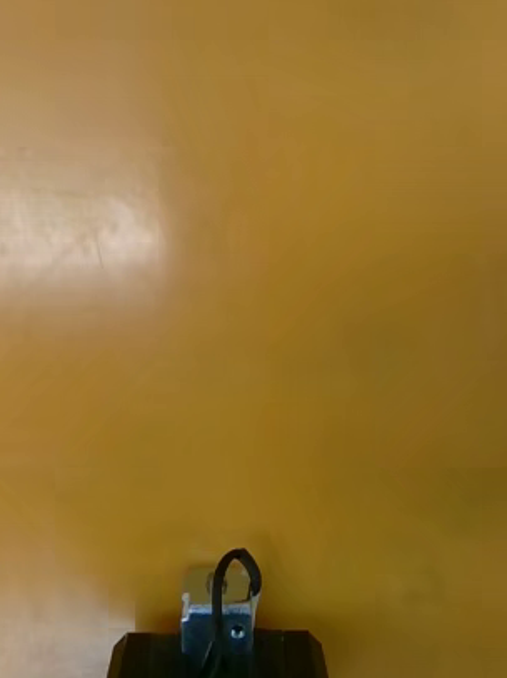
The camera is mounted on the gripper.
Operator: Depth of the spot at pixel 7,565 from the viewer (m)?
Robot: Around 0.103 m
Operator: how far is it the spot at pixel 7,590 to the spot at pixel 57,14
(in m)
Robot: Around 0.088 m
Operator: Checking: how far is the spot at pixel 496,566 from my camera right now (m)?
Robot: Around 0.100 m
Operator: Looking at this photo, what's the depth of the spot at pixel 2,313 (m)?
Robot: Around 0.097 m
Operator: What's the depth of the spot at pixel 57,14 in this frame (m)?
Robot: Around 0.090 m
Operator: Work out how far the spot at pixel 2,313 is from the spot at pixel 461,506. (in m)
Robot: Around 0.074 m
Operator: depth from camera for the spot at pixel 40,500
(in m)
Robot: Around 0.101 m
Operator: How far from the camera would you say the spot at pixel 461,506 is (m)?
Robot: Around 0.098 m
